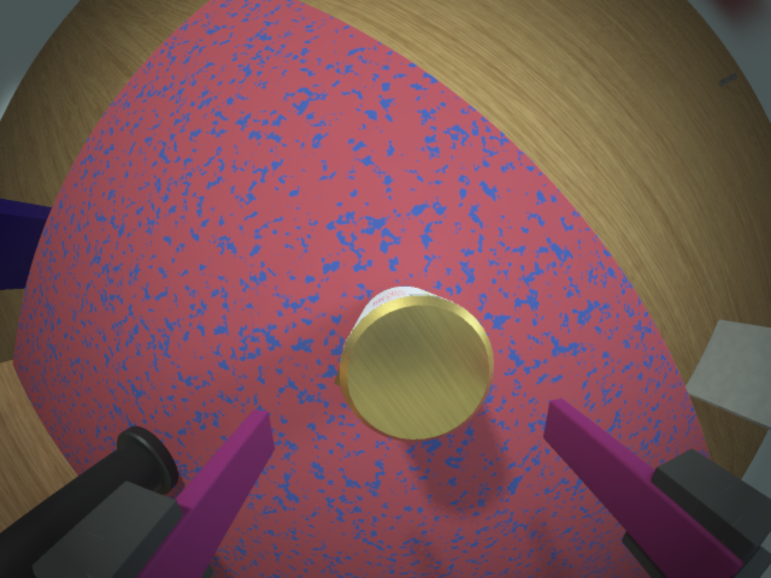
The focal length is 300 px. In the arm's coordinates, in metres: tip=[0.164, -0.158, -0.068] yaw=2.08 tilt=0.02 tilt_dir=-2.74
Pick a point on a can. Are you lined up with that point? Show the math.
Can: pixel (416, 365)
Going straight down, the gripper lands at: (408, 403)
Gap right in the picture ≈ 0.004 m
Gap up in the picture ≈ 0.019 m
Picture right, in the arm's axes = (cos(yaw), sin(yaw)) = (cos(2.08), sin(2.08)) = (-0.487, 0.873)
Picture up, in the arm's axes = (-sin(yaw), cos(yaw)) = (-0.873, -0.487)
Move = gap right × picture right + gap up × picture up = 0.004 × (-0.487, 0.873) + 0.019 × (-0.873, -0.487) = (-0.019, -0.006) m
New position = tip + move = (0.164, -0.158) + (-0.019, -0.006) = (0.145, -0.164) m
Distance to move = √((-0.019)² + (-0.006)²) = 0.01992 m
Lined up (within 0.02 m)? 0.01992 < 0.02, so yes
